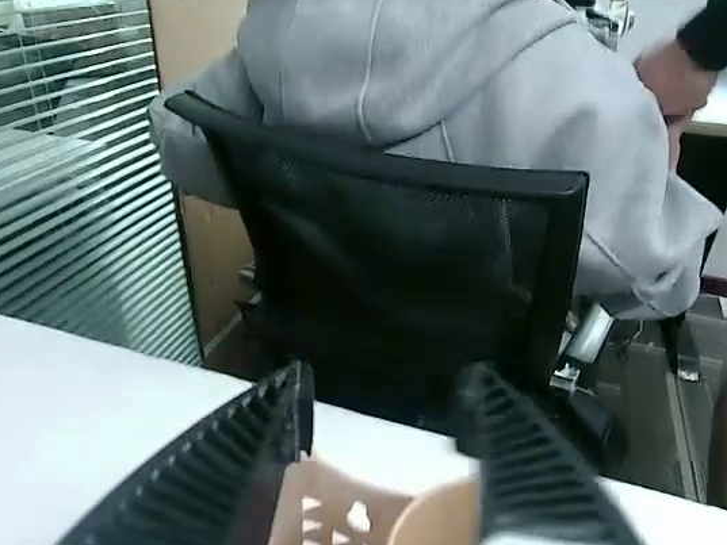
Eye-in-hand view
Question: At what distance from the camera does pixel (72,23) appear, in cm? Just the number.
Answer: 94.8

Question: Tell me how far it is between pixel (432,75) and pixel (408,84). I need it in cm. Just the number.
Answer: 2.5

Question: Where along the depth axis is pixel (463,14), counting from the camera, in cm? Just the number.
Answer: 59.9

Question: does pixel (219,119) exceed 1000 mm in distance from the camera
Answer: No.

